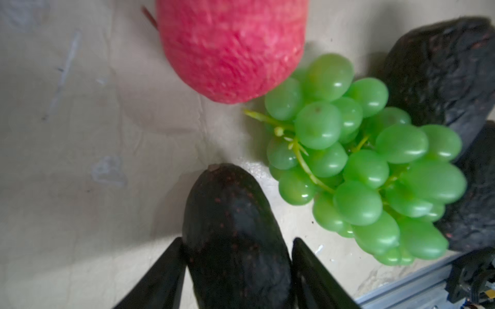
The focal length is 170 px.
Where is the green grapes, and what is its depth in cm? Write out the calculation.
Location: (361, 171)
Opposite edges: (363, 183), (373, 150)
Span in pixels = sqrt((373 - 363)^2 + (183 - 150)^2) = 34 px
Real span: about 1.6 cm
Distance = focal length * real span / span in pixels = 170 * 1.6 / 34 = 8.0 cm
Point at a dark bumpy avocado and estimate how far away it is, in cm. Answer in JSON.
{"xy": [235, 227], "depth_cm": 6.8}
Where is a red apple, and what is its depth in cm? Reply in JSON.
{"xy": [230, 48], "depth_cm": 4.8}
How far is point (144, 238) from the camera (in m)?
0.105
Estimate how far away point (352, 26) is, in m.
0.109
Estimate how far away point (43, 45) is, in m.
0.073
